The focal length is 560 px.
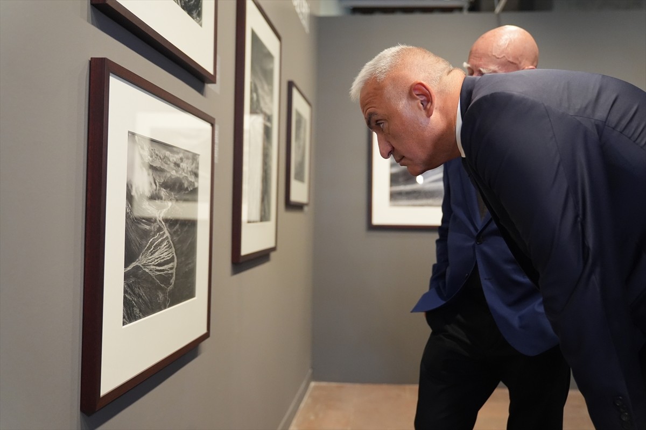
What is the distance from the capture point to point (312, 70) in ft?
13.7

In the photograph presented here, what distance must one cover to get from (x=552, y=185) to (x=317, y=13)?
3.85 m

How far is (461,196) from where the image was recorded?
2.12 metres

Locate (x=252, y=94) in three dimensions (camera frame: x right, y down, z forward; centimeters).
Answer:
(-30, -51, 236)

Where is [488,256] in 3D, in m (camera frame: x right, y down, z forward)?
(0.58, 0.14, 1.96)

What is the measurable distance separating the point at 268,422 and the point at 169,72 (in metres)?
2.03

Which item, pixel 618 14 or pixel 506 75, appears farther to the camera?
pixel 618 14

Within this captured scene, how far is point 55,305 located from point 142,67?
2.11 feet

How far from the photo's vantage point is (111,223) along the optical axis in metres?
1.17

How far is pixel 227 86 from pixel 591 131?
1485mm

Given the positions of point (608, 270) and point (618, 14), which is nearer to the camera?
point (608, 270)

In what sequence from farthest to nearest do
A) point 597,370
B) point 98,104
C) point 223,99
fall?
point 223,99
point 98,104
point 597,370

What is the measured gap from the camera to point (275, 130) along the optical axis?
9.45 feet

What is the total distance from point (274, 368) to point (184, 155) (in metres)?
1.79

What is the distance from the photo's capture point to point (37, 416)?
98 centimetres

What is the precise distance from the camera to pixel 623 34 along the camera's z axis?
13.8 feet

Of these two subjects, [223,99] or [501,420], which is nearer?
[223,99]

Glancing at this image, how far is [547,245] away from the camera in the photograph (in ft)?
2.93

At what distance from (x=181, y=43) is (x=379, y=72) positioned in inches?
24.2

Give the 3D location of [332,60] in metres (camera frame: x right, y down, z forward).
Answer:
(0.08, -1.22, 4.40)

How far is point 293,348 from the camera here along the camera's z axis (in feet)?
12.0

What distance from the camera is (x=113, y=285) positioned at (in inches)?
46.9

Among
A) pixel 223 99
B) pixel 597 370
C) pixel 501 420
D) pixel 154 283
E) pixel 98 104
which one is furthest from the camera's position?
pixel 501 420
